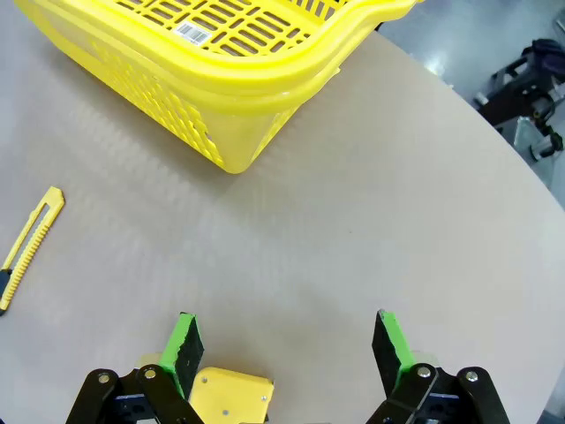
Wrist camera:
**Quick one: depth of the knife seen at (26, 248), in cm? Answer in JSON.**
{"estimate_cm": 22}

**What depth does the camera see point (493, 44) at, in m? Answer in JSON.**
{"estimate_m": 1.67}

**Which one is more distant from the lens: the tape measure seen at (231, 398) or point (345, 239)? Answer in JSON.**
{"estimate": "point (345, 239)"}

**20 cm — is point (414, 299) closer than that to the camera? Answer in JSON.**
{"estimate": false}

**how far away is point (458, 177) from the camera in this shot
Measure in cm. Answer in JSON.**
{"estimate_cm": 29}

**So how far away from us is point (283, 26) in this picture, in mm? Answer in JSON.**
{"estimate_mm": 295}

